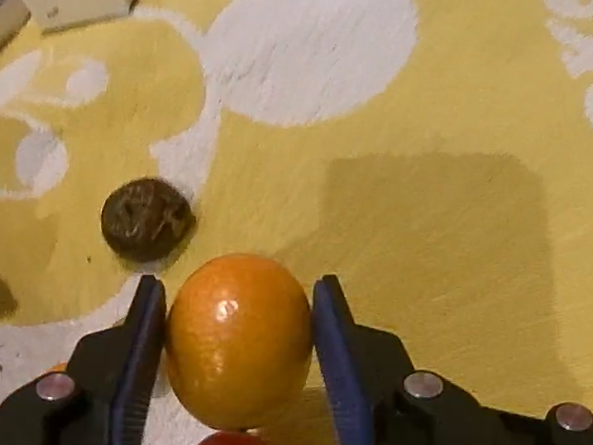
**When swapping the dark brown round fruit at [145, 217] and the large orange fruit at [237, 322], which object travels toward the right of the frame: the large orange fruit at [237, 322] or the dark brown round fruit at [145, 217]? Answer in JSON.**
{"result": "the dark brown round fruit"}

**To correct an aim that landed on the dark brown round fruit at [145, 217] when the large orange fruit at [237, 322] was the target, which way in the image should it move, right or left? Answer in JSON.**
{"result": "right"}

